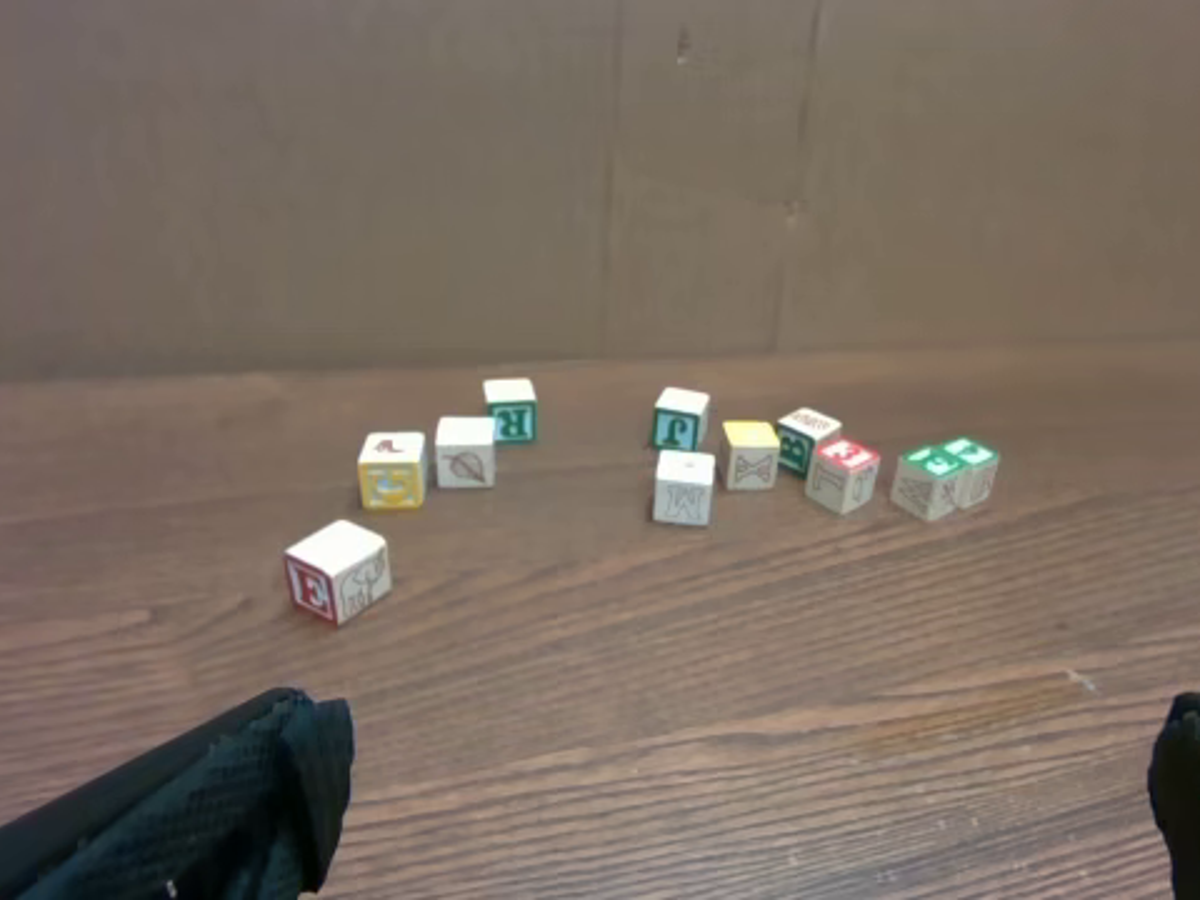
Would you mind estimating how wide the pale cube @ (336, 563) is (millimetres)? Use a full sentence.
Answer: The true width of the pale cube @ (336, 563) is 44 mm.
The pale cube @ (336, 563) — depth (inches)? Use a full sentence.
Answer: The depth of the pale cube @ (336, 563) is 13 in.
